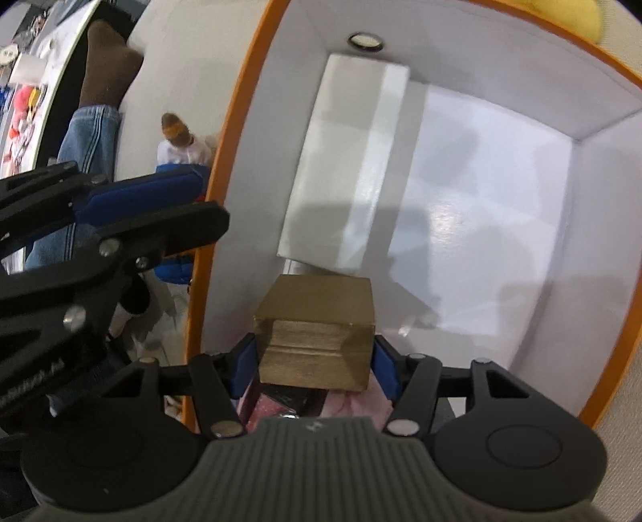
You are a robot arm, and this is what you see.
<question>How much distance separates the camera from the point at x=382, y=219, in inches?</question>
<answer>8.1</answer>
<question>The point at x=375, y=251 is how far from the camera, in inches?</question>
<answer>8.3</answer>
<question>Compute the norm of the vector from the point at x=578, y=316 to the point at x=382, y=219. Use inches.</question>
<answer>6.3</answer>
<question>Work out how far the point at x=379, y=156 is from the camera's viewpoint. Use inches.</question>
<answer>7.8</answer>
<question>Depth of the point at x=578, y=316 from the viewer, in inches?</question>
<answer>5.9</answer>
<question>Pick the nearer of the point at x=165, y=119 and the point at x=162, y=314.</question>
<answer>point at x=165, y=119</answer>
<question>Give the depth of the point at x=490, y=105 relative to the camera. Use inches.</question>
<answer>6.6</answer>
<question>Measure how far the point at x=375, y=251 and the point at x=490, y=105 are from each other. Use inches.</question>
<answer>5.6</answer>
